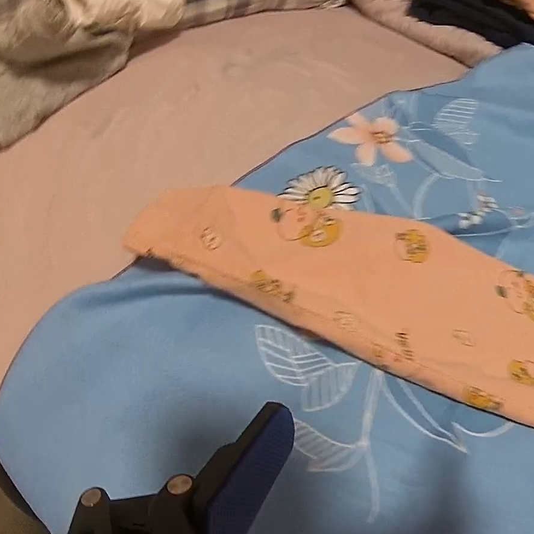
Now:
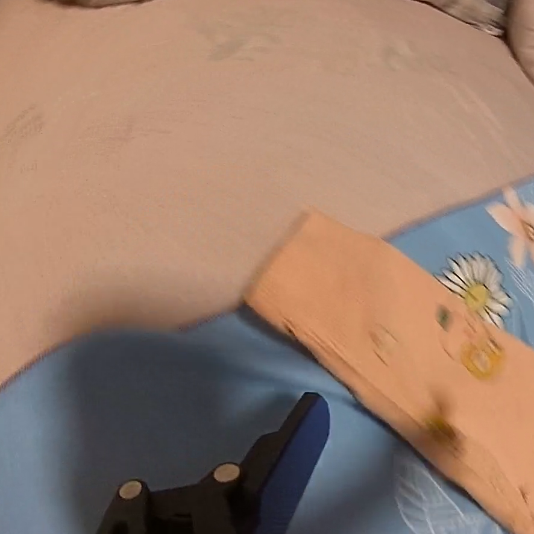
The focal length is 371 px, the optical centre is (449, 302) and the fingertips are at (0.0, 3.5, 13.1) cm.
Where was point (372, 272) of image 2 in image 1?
[209, 205]
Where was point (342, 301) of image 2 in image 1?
[184, 226]
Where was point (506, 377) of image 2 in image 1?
[346, 241]
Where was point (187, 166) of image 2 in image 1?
[91, 205]
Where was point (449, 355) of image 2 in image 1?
[283, 238]
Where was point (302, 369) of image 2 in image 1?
[166, 276]
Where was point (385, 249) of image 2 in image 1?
[223, 190]
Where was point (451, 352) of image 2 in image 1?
[285, 235]
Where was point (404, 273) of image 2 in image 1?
[239, 199]
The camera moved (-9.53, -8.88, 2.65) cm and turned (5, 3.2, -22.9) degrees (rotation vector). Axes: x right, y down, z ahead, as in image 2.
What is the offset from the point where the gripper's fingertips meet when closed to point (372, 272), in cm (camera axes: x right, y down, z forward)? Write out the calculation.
In image 1: (209, 205)
Lens distortion: too large to triangulate
Depth ~ 16.9 cm
Right of the camera = (x - centre x) * depth / focal length = (372 - 449) * 16.9 / 371 = -3.5 cm
Down from the camera = (y - centre y) * depth / focal length = (272 - 302) * 16.9 / 371 = -1.4 cm
Offset = (right, down, depth) - fingertips = (-3.5, -1.4, 16.9) - (0.0, 3.5, 13.1) = (-3.5, -4.9, 3.8) cm
Between the fingers? no
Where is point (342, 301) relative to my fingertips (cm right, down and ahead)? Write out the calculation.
In image 1: (184, 226)
Lens distortion: too large to triangulate
Depth ~ 14.7 cm
Right of the camera ~ -4.4 cm
Down from the camera ~ -0.1 cm
Offset = (right, down, depth) - fingertips = (-4.4, -0.1, 14.7) - (0.0, 3.5, 13.1) = (-4.4, -3.6, 1.6) cm
Between the fingers? no
